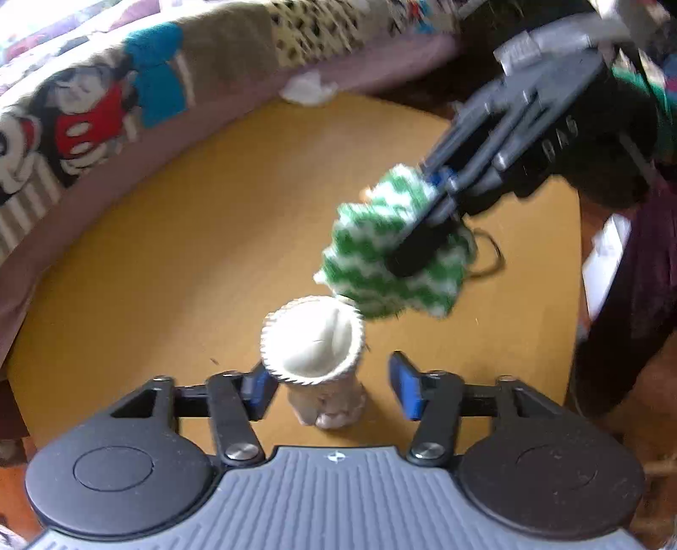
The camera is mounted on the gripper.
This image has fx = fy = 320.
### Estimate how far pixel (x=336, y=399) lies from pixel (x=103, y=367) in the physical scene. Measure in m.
0.18 m

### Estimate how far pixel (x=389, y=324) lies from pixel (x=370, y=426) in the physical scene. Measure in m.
0.07 m

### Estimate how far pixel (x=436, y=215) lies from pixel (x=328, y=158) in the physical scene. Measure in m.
0.24 m

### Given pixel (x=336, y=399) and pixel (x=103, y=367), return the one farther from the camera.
pixel (x=103, y=367)

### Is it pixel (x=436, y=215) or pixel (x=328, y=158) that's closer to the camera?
pixel (x=436, y=215)

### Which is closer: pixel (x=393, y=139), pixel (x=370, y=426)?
pixel (x=370, y=426)

